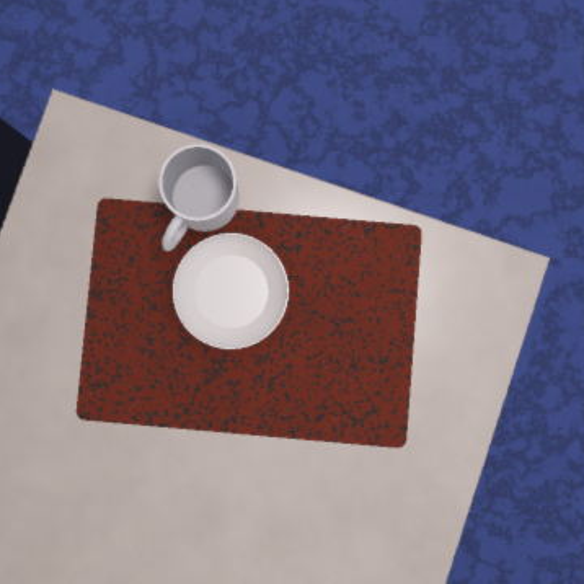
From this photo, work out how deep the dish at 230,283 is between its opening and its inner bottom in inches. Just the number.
1.0
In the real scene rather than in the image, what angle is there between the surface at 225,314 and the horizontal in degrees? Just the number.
0
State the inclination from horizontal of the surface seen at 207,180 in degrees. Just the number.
0
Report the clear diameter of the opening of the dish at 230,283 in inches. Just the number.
4.9
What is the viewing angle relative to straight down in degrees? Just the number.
3
